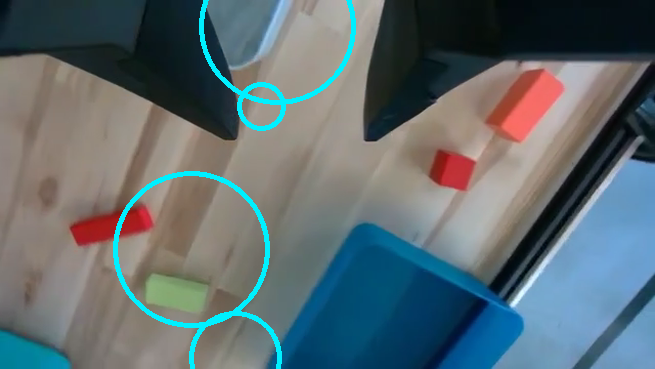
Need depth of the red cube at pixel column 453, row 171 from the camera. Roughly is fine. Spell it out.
Three hundred eight millimetres.
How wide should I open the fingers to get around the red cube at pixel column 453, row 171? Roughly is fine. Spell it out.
Thirty-eight millimetres.
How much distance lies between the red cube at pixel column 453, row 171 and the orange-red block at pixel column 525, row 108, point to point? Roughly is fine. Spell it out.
Eighty-two millimetres.
